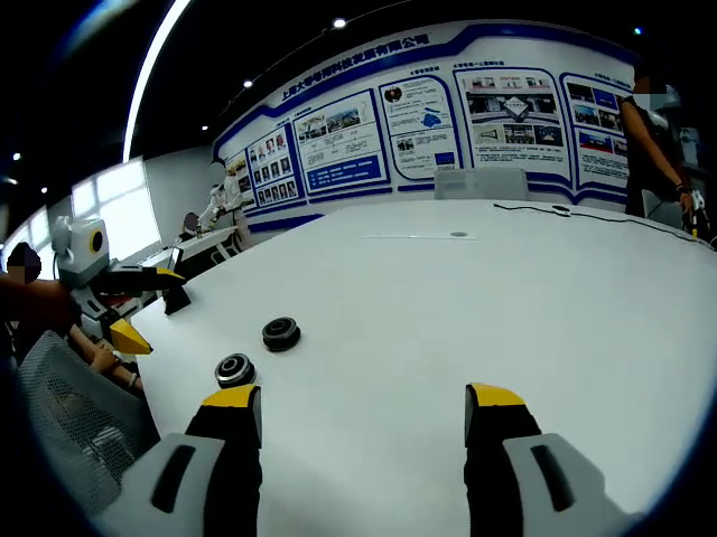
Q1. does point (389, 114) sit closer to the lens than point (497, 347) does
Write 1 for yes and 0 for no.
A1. 0

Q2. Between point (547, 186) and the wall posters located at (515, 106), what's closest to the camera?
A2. wall posters located at (515, 106)

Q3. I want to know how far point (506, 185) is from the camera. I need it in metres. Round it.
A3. 0.9

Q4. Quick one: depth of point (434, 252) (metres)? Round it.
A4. 0.4

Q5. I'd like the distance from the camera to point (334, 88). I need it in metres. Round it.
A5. 2.0

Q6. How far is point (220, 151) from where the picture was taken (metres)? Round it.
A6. 3.3

